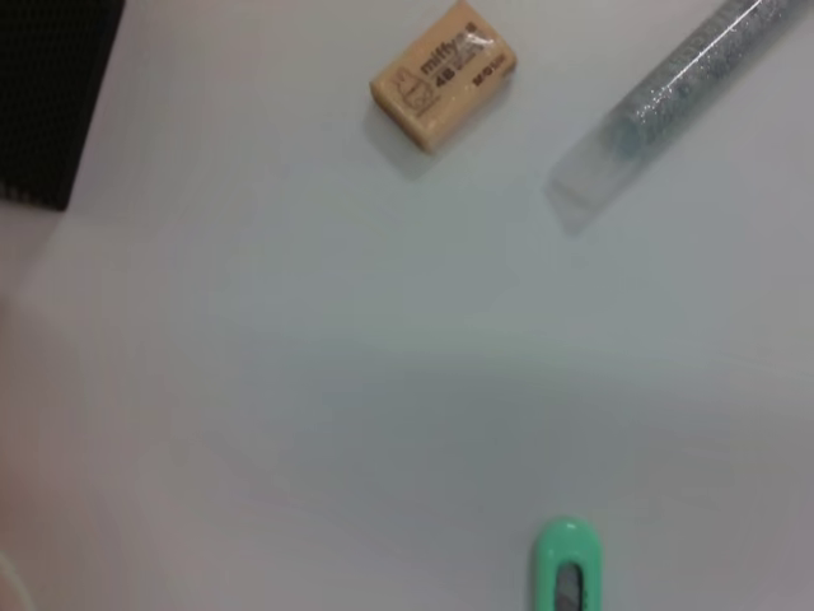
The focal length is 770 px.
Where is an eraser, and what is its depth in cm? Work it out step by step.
Location: (455, 66)
Opposite edges: (396, 121), (494, 31)
Apparent size = √((494 - 396)² + (121 - 31)²) = 133 px
Actual size ≈ 3.4 cm
Distance from the camera = focal length · actual size / apparent size = 770 · 3.4 / 133 = 19.7 cm
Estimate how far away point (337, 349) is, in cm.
20.5
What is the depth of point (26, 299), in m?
0.212
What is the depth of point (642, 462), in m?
0.196
